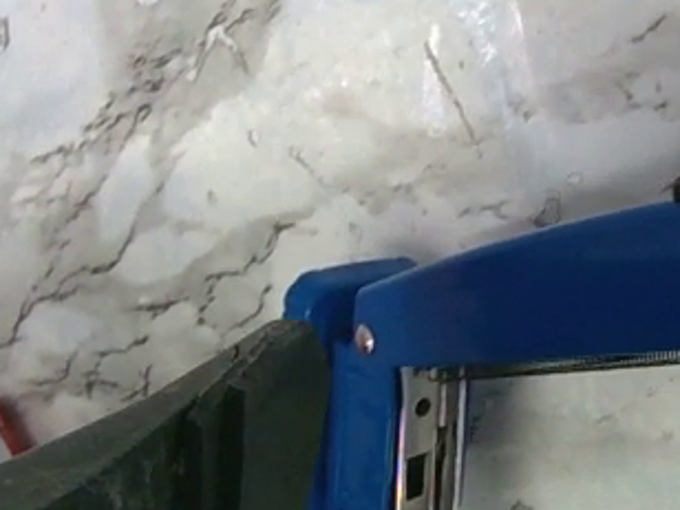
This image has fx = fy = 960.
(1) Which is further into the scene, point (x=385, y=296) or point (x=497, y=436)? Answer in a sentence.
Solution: Of point (x=385, y=296) and point (x=497, y=436), the one sitting further away is point (x=497, y=436).
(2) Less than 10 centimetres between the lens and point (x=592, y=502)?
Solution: No
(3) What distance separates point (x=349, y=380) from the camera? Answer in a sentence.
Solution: The camera sees point (x=349, y=380) at a depth of 19.1 centimetres.
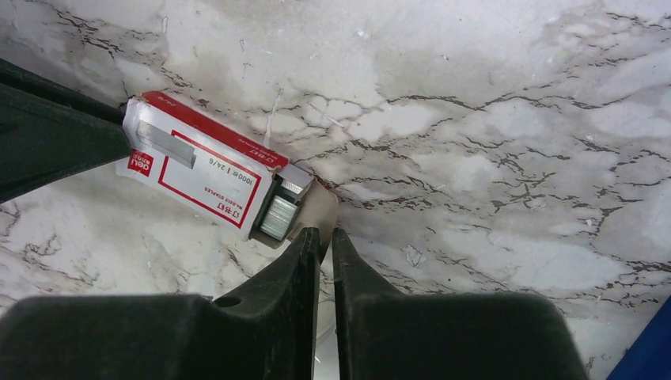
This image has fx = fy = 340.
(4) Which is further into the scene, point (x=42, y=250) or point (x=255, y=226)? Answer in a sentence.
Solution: Of point (x=42, y=250) and point (x=255, y=226), the one sitting further away is point (x=42, y=250).
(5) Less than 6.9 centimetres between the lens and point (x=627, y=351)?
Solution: No
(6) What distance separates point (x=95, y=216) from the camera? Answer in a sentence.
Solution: The camera sees point (x=95, y=216) at a depth of 18.5 centimetres.
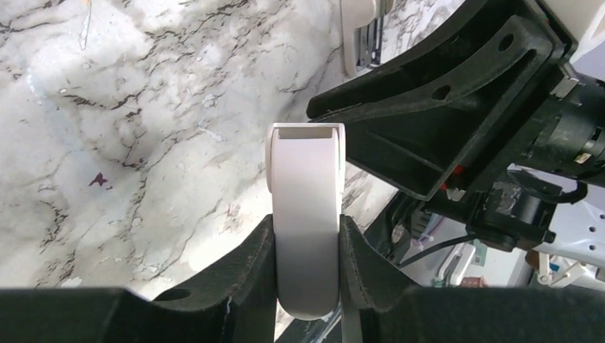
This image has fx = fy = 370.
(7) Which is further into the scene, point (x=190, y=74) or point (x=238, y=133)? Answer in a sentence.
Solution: Of point (x=190, y=74) and point (x=238, y=133), the one sitting further away is point (x=238, y=133).
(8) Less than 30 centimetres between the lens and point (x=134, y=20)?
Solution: Yes
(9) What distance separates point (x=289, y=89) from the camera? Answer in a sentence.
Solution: The camera sees point (x=289, y=89) at a depth of 23.2 centimetres.
